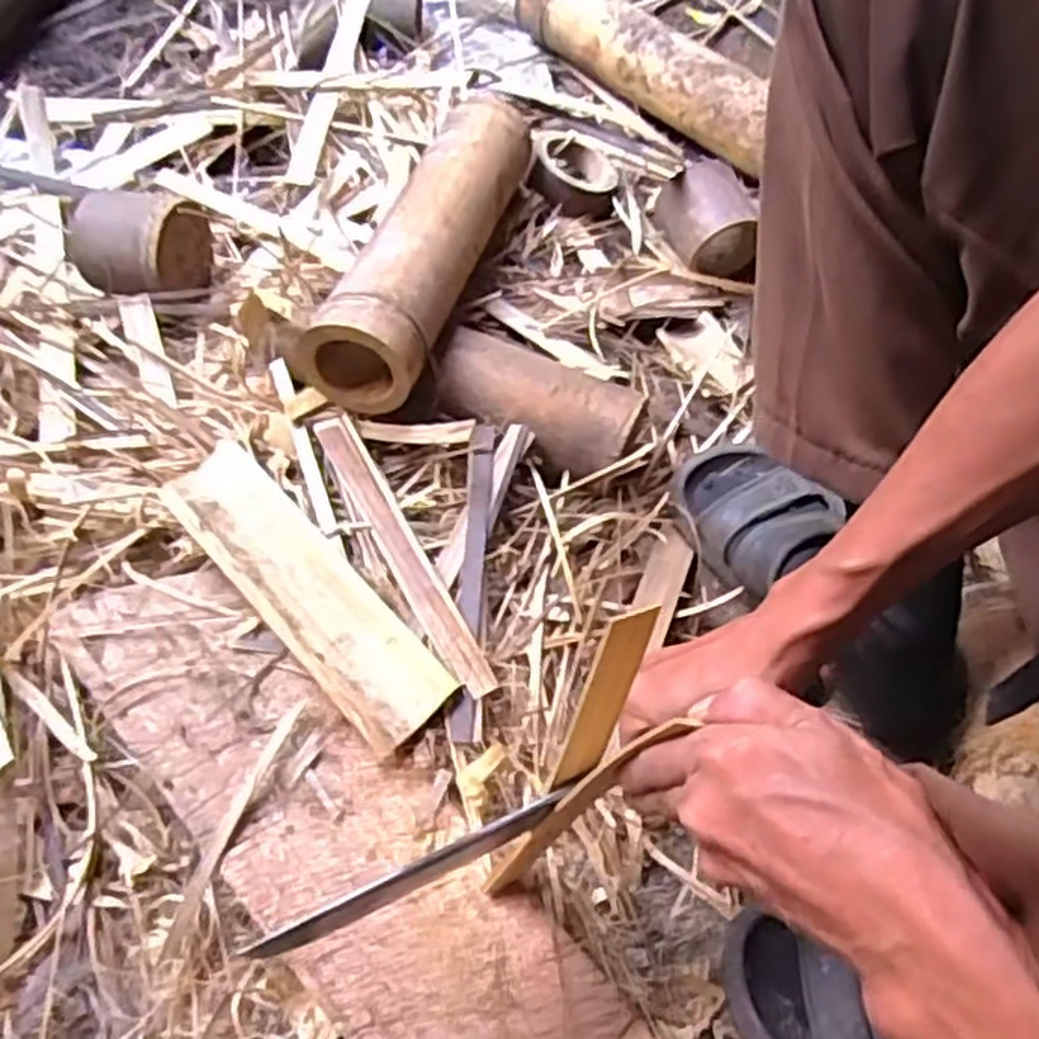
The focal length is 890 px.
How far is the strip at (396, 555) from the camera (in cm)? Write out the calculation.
Endpoints: (322, 417), (483, 695)
True size ≈ 21.6 cm
Size in pixels = √((483 − 322)² + (695 − 417)²) = 321 px
Depth = focal length × true size / size in pixels = 890 × 21.6 / 321 = 59.9 cm
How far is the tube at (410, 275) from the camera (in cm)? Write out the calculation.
Endpoints: (519, 113), (329, 401)
True size ≈ 26.5 cm
Size in pixels = √((519 − 329)² + (401 − 113)²) = 345 px
Depth = focal length × true size / size in pixels = 890 × 26.5 / 345 = 68.4 cm
